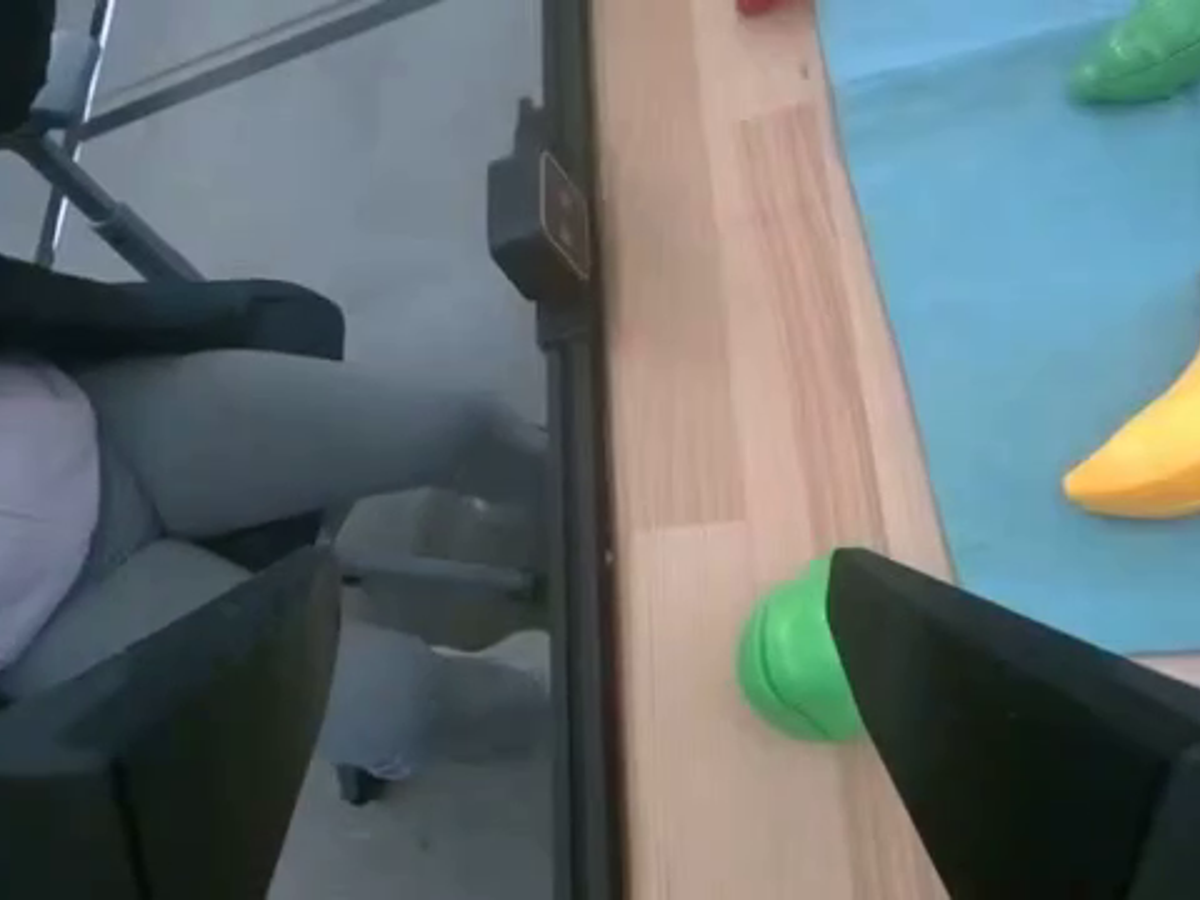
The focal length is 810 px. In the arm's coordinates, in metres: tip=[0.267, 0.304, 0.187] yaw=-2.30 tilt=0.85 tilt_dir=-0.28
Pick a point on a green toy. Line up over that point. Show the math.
Green toy: at (798, 656)
Where the gripper would land: (794, 685)
Gap right in the picture: about 0.003 m
Gap up in the picture: about 0.008 m
Picture right, in the arm's axes = (cos(yaw), sin(yaw)) = (cos(-2.30), sin(-2.30)) = (-0.666, -0.746)
Picture up, in the arm's axes = (-sin(yaw), cos(yaw)) = (0.746, -0.666)
Move = gap right * picture right + gap up * picture up = 0.003 * (-0.666, -0.746) + 0.008 * (0.746, -0.666) = (0.004, -0.008) m
Target = tip + move = (0.267, 0.304) + (0.004, -0.008) = (0.271, 0.296) m
Length of the move = sqrt(0.004^2 + (-0.008)^2) = 0.009 m
Lined up already (within 0.02 m)? 0.009 < 0.02, so yes
